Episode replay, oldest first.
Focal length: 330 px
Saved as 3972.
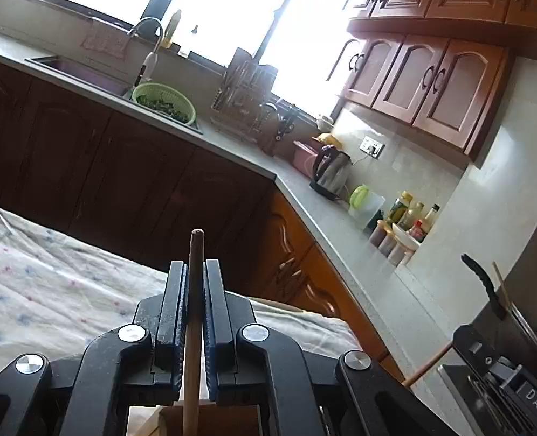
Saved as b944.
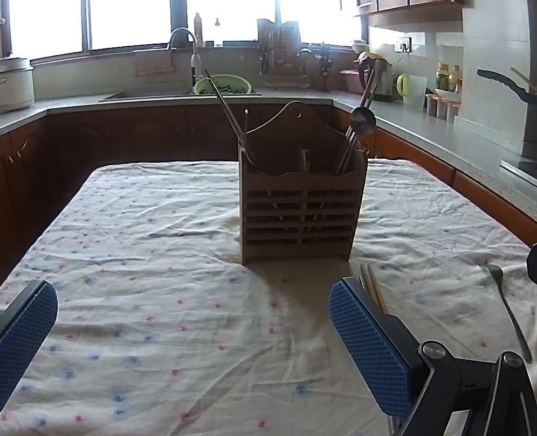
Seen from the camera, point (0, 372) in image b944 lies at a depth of 0.2 feet.
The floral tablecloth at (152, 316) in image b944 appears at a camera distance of 1.0 feet.
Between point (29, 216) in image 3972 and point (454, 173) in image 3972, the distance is 6.0 feet.
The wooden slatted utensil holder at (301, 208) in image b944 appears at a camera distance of 1.2 feet.
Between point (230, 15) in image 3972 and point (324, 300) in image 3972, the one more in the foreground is point (324, 300) in image 3972.
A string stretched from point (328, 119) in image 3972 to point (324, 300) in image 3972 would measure 4.6 feet.
